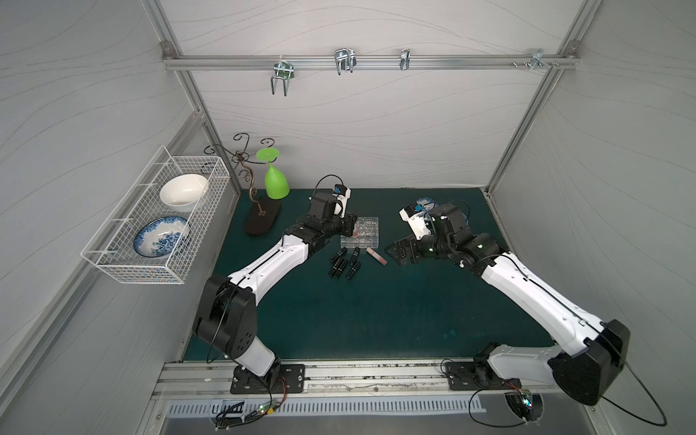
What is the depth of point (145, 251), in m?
0.627
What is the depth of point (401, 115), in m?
0.996
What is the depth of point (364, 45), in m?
0.820
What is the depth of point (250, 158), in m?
0.889
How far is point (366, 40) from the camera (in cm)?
81.1
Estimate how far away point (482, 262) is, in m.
0.509
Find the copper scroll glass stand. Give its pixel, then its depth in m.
(261, 219), 1.114 m
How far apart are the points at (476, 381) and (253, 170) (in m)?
0.974
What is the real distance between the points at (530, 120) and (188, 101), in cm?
122.2
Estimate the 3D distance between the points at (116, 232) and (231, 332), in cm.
39.2
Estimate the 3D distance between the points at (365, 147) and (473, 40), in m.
0.507
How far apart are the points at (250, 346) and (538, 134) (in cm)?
112.5
